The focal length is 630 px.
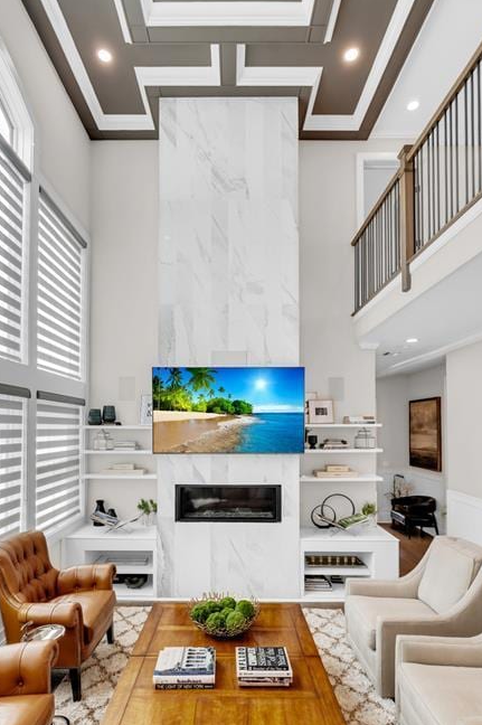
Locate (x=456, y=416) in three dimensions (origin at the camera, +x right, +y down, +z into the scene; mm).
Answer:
(2701, 674, 7979)

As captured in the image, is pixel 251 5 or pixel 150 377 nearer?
pixel 251 5

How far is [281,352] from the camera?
18.3ft

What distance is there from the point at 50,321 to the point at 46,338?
19 cm

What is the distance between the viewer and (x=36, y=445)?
4.61 m

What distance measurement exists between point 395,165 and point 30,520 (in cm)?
492

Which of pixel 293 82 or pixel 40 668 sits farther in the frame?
pixel 293 82

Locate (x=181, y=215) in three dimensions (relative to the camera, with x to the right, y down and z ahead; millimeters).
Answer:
(-538, -1335, 5635)

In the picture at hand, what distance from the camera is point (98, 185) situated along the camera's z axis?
636 cm

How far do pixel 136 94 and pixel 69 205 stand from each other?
1.19 meters

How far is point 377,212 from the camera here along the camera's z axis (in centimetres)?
553

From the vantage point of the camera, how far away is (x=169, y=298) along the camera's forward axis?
18.4ft

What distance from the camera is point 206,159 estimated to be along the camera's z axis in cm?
568

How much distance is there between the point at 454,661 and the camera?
3081mm

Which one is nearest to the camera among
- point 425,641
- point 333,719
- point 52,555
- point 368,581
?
point 333,719

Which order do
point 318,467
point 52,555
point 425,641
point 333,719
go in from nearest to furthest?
point 333,719 < point 425,641 < point 52,555 < point 318,467

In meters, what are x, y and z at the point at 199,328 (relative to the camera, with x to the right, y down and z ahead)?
(-0.37, -0.31, 5.59)

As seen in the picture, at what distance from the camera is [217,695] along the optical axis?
2772 mm

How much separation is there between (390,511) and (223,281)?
610 centimetres

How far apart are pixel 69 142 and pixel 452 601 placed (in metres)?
4.70

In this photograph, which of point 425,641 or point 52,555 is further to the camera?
point 52,555

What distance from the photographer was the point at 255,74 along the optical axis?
210 inches

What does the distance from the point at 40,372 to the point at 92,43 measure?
2.58m
